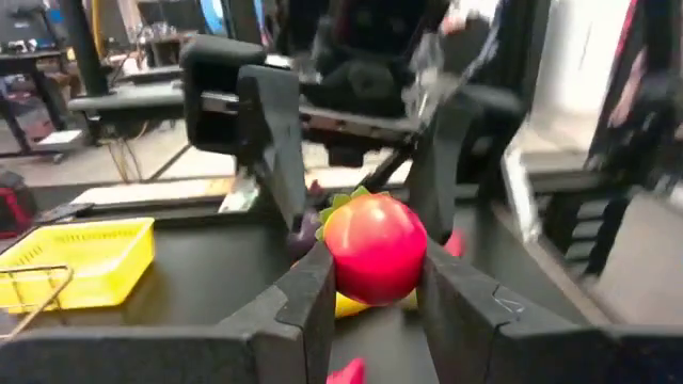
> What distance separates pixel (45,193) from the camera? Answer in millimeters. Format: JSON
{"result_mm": 2647}
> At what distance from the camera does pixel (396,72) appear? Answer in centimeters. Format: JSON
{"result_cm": 19.4}
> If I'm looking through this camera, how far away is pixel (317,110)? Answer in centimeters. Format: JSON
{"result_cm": 19.1}
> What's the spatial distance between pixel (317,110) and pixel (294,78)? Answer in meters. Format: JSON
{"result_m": 0.030}
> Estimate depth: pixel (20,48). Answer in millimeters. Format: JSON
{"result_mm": 3066}
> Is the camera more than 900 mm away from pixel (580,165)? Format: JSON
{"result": false}
